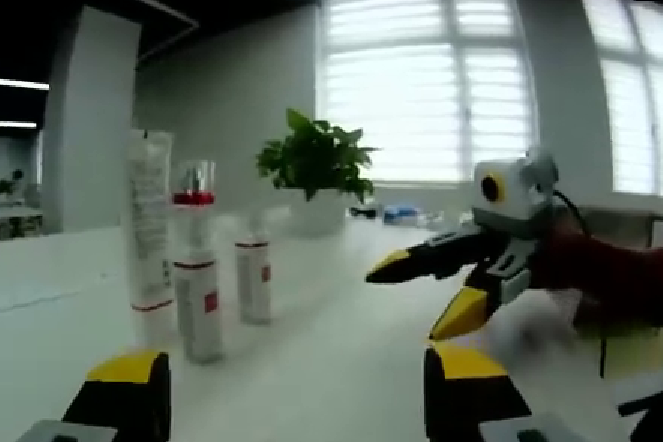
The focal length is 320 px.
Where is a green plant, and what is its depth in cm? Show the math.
Location: (323, 156)
Edge pixels: (265, 144), (359, 172)
Span in the image = √((359 - 265)² + (172 - 144)²) = 98 px
Actual span ≈ 30.8 cm
Distance = focal length × actual span / span in the image = 320 × 30.8 / 98 = 100.6 cm
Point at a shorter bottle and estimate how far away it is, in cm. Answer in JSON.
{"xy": [252, 246], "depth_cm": 29.4}
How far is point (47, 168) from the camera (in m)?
2.162
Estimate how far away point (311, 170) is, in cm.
89.1
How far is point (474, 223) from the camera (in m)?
0.276
